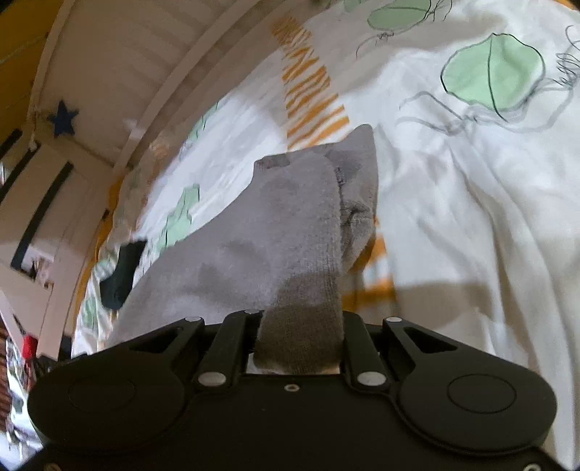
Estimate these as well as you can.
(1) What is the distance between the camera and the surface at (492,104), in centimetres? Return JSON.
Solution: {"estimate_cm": 13.8}
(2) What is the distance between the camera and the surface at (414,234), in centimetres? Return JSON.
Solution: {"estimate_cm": 15.4}
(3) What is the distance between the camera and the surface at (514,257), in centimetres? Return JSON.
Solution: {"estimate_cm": 9.5}
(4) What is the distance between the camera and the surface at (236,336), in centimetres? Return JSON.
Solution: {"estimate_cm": 7.7}
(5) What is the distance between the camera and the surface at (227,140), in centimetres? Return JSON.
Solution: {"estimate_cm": 56.4}
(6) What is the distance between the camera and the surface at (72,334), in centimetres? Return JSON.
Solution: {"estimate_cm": 82.8}
